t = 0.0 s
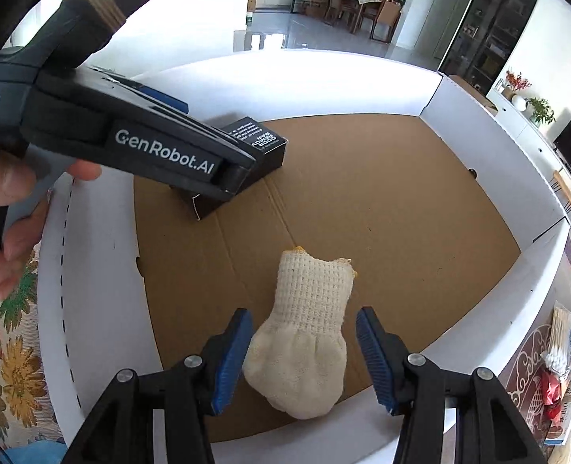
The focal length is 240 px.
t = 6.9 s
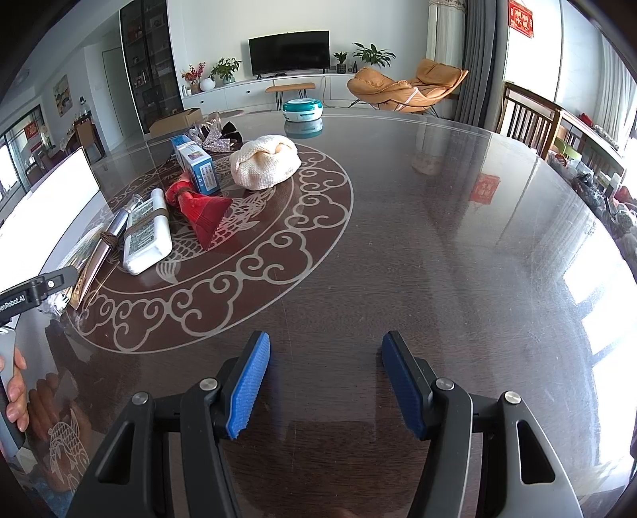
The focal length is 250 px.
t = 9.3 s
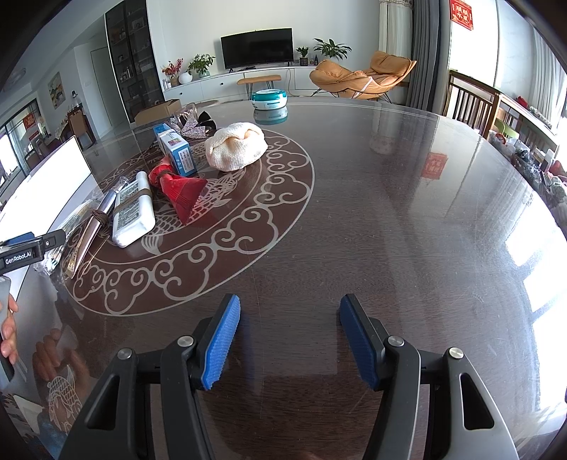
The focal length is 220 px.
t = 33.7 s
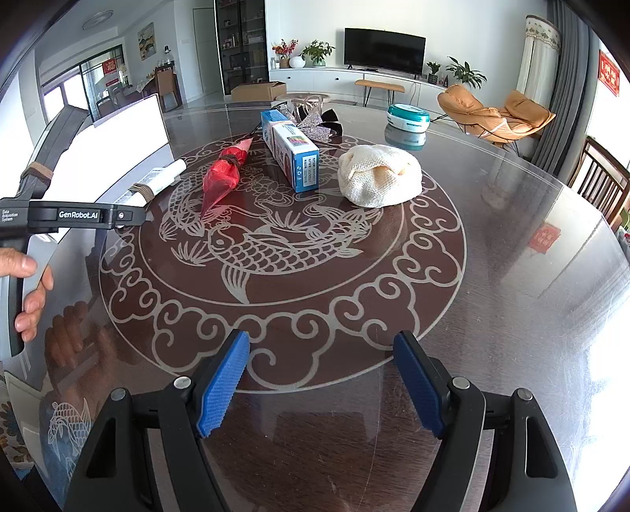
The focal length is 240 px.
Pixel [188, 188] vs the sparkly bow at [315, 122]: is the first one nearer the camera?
Yes.

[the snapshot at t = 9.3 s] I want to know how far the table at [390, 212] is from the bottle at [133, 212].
They're about 9.3 inches apart.

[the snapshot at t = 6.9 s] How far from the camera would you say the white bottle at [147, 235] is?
Its depth is about 6.5 inches.

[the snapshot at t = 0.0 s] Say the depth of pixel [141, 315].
Maybe 5.7 inches.

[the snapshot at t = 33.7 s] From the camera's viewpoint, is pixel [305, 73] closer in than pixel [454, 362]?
No.

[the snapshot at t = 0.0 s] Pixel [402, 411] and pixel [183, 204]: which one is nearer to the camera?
That would be pixel [402, 411].

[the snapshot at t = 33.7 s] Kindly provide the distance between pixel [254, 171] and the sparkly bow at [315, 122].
Straight line: 4.2 inches.

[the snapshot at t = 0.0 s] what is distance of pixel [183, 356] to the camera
The camera is 5.6 inches from pixel [183, 356].

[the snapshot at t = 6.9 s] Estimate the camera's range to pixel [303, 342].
5.1 inches.

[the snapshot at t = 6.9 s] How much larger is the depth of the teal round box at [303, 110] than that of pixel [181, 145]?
That's about 4.7 inches.

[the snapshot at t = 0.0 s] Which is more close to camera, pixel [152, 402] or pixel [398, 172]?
It looks like pixel [152, 402] is nearer.

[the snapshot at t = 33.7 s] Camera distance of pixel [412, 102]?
Roughly 75.9 inches.

